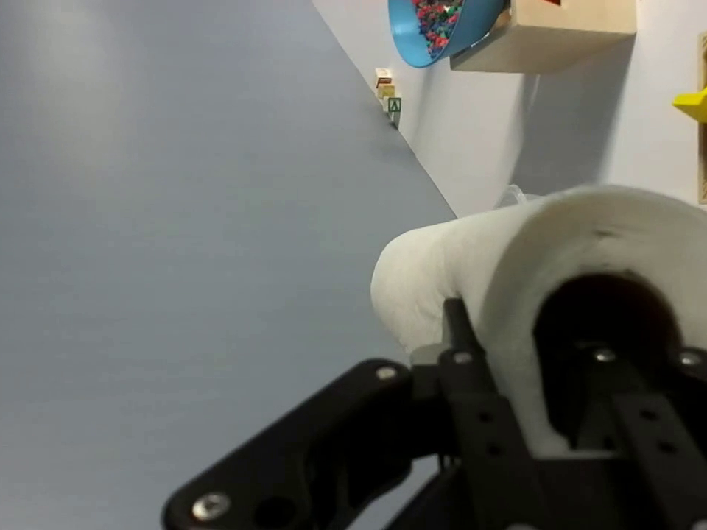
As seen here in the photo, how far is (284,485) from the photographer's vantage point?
0.089 meters

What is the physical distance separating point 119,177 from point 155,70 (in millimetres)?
409

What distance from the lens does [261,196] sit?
3.032 ft

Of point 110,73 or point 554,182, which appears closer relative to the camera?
point 554,182

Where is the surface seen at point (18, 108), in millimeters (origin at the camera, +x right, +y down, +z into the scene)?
(-598, -281, 1020)

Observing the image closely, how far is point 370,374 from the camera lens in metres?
0.118

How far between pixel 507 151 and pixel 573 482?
744 mm

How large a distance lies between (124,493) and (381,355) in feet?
1.054

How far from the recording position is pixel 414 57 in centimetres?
58.1

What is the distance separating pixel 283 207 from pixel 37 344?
40.1cm

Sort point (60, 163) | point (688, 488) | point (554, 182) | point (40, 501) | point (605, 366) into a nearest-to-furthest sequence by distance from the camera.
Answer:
point (688, 488)
point (605, 366)
point (40, 501)
point (554, 182)
point (60, 163)

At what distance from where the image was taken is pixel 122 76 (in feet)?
3.816

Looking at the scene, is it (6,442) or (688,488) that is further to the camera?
(6,442)

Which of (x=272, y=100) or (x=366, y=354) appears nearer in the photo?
(x=366, y=354)

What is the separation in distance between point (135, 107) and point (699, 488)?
1162 mm

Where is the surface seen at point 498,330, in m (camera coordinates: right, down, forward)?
(0.038, 0.017, 0.138)

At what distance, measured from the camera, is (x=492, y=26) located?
523 millimetres

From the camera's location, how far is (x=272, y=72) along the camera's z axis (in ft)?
4.206

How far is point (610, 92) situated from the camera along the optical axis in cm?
57.2

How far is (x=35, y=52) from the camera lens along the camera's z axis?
3.879 ft

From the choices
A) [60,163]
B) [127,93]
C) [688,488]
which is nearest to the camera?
[688,488]

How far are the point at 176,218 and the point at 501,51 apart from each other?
541mm

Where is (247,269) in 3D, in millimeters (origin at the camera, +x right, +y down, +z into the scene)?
(-151, 7, 793)
